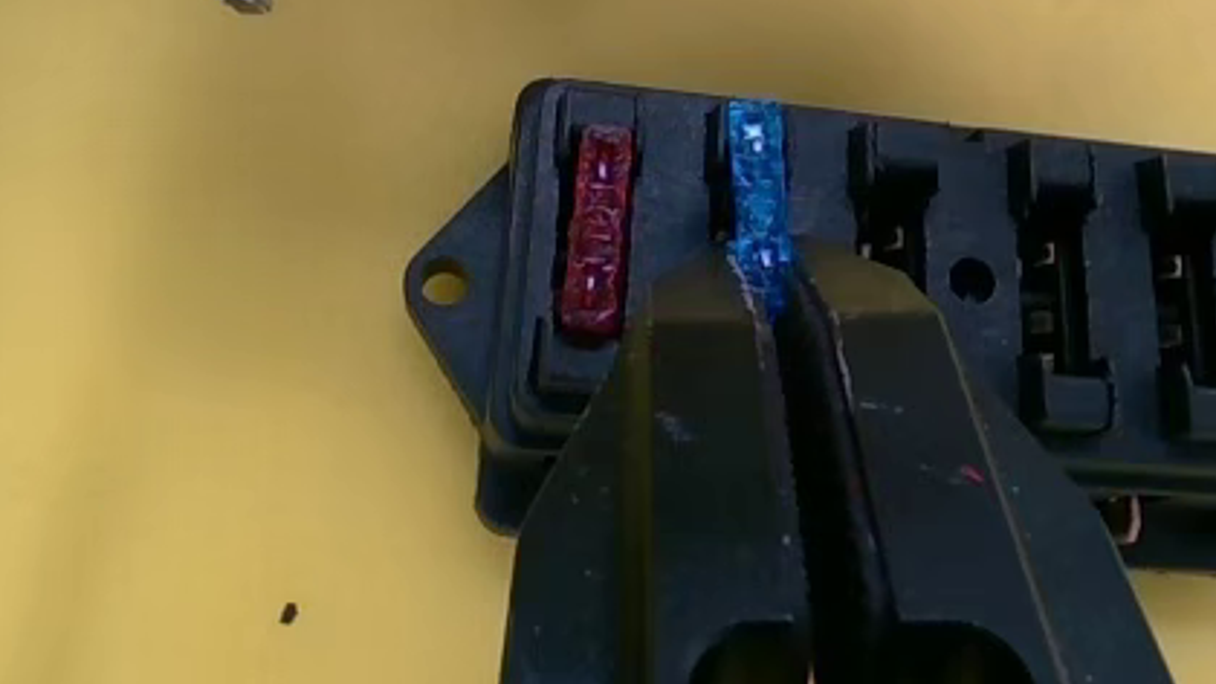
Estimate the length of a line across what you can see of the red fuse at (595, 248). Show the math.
True size ~ 2.1 cm
Edges: (586, 336), (608, 126)
Size in pixels = sqrt((608 - 586)**2 + (336 - 126)**2) = 211 px
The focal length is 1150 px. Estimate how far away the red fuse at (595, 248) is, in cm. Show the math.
Depth = focal length * true size / size in pixels = 1150 * 2.1 / 211 = 11.4 cm
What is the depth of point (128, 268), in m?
0.12
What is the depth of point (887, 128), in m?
0.12
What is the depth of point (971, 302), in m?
0.11
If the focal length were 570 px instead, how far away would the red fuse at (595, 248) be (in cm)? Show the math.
Depth = focal length * true size / size in pixels = 570 * 2.1 / 211 = 5.7 cm
